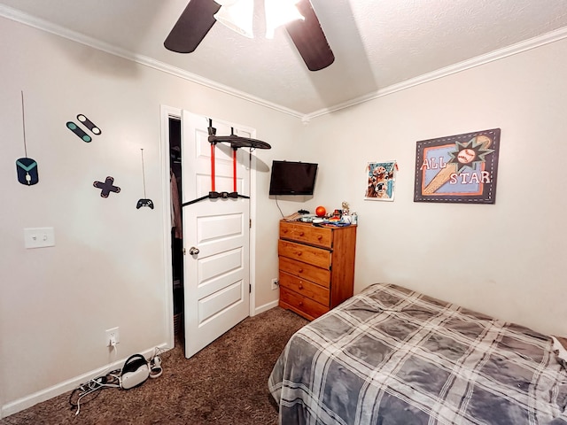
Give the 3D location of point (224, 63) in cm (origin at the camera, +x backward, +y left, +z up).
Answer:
(-173, 46, 118)

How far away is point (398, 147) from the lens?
6.84 ft

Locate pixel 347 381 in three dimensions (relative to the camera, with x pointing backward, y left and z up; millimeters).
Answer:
(-1062, -310, -815)

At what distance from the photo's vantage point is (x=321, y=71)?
1827 mm

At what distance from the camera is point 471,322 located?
150 centimetres

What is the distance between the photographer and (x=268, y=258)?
267 cm

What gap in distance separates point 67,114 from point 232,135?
3.59ft

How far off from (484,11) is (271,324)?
2.88m

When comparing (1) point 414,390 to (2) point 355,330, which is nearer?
(1) point 414,390

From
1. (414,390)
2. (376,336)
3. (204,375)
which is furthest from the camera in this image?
(204,375)

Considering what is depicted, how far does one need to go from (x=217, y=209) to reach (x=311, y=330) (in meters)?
1.31

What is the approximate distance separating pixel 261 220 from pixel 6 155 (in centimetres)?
191

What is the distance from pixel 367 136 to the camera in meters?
2.30

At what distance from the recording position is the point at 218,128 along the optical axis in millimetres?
2027

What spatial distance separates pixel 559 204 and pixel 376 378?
5.27 ft

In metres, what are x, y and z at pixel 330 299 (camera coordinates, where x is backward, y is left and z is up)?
(-2.19, -0.47, -0.87)

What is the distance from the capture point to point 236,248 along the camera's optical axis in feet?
7.61

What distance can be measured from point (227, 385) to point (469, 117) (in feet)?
8.95

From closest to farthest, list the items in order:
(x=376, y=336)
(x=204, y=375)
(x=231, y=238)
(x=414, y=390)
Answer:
1. (x=414, y=390)
2. (x=376, y=336)
3. (x=204, y=375)
4. (x=231, y=238)

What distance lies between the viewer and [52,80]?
4.57 feet

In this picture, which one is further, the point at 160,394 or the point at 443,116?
the point at 443,116

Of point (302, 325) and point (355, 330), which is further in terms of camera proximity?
point (302, 325)

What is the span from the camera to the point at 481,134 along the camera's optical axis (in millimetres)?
1644
